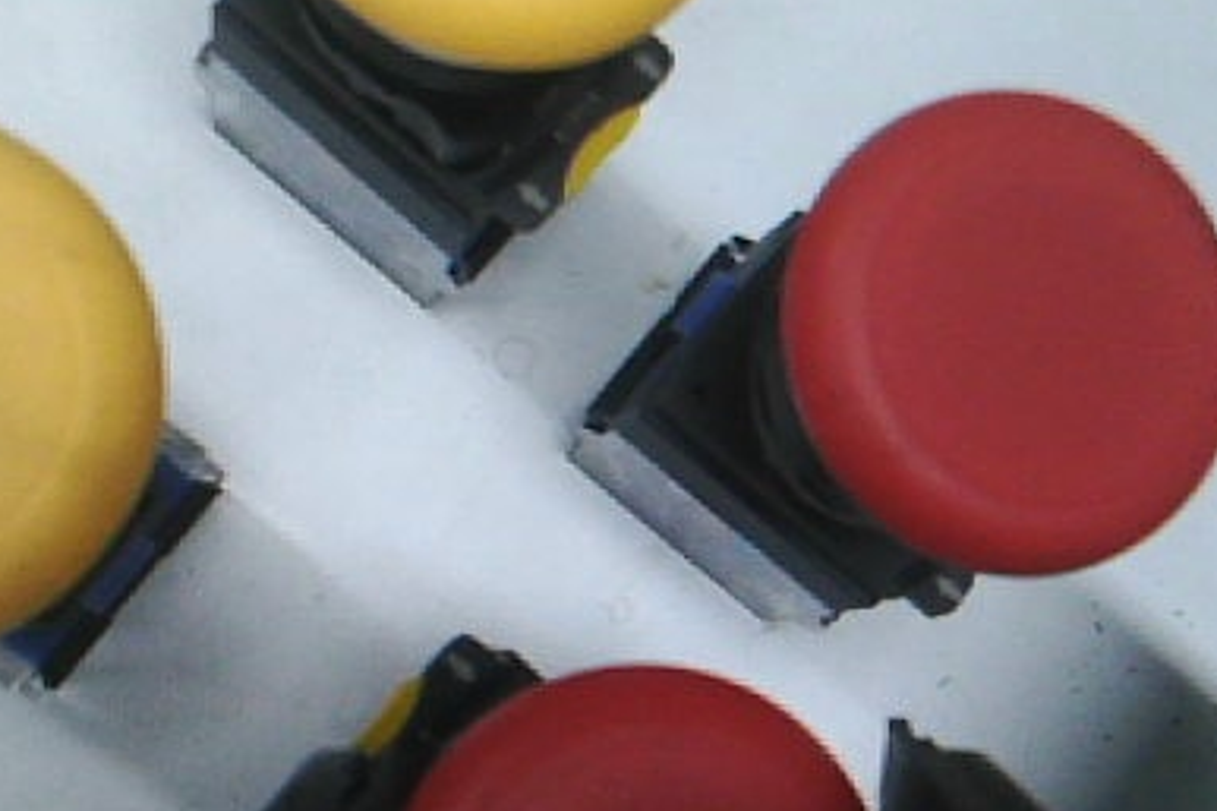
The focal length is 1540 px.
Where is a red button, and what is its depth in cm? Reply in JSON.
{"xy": [1007, 301], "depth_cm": 12.0}
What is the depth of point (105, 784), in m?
0.170
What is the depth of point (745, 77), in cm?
19.9
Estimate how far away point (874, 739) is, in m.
0.193
